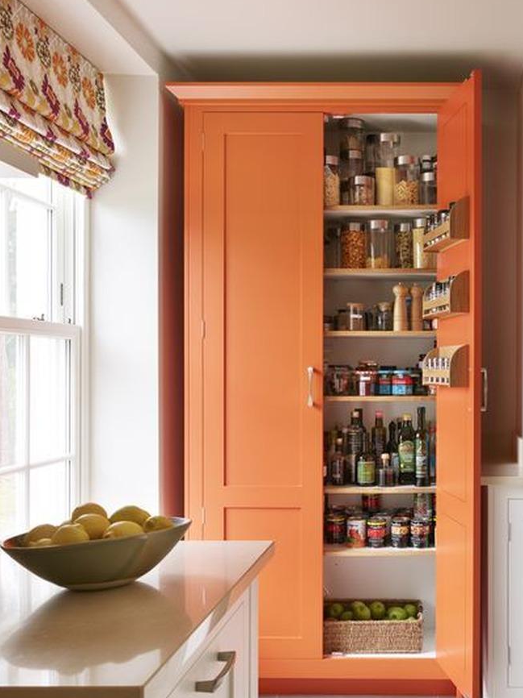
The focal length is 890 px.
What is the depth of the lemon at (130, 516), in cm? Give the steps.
Opposite edges: (112, 513), (149, 517)
Physical span ~ 7.3 cm
Apparent span = sqrt((149 - 112)**2 + (517 - 513)**2) = 37 px
Distance = focal length * physical span / apparent span = 890 * 7.3 / 37 = 175.6 cm
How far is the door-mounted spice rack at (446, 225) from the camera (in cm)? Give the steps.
Opposite edges: (468, 199), (425, 250)
Physical span ~ 23.3 cm
Apparent span = sqrt((468 - 425)**2 + (250 - 199)**2) = 67 px
Distance = focal length * physical span / apparent span = 890 * 23.3 / 67 = 309.5 cm
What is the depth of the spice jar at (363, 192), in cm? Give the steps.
Opposite edges: (361, 174), (361, 206)
Physical span ~ 12.7 cm
Apparent span = 206 - 174 = 32 px
Distance = focal length * physical span / apparent span = 890 * 12.7 / 32 = 353.2 cm
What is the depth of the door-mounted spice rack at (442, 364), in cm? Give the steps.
Opposite edges: (421, 366), (468, 366)
Physical span ~ 16.6 cm
Apparent span = 468 - 421 = 47 px
Distance = focal length * physical span / apparent span = 890 * 16.6 / 47 = 314.3 cm
